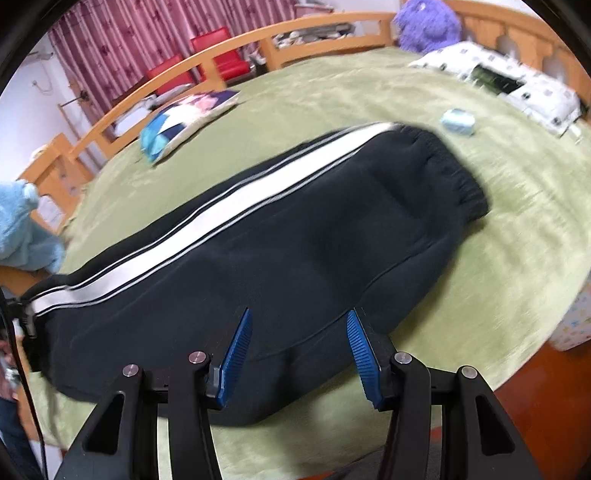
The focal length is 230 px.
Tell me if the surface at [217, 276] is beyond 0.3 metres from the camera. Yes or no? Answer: no
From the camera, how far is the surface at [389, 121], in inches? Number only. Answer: 14.3
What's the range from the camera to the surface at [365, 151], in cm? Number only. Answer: 22.5
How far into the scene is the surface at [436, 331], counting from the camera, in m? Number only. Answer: 0.152
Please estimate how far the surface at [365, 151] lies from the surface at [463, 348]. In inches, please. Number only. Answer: 8.2
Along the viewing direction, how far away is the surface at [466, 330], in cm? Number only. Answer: 14.2
